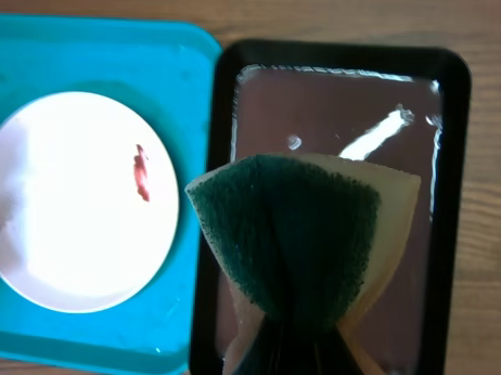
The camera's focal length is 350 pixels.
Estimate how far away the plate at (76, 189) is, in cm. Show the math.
Actual span ~ 19.1 cm
Opposite edges: (56, 95), (97, 310)
Apparent span = sqrt((97 - 56)**2 + (310 - 95)**2) = 219 px
Distance from the camera = focal length * actual span / apparent span = 350 * 19.1 / 219 = 30.5 cm
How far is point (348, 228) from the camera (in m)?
0.082
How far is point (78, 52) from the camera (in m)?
0.315
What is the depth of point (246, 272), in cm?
8.2
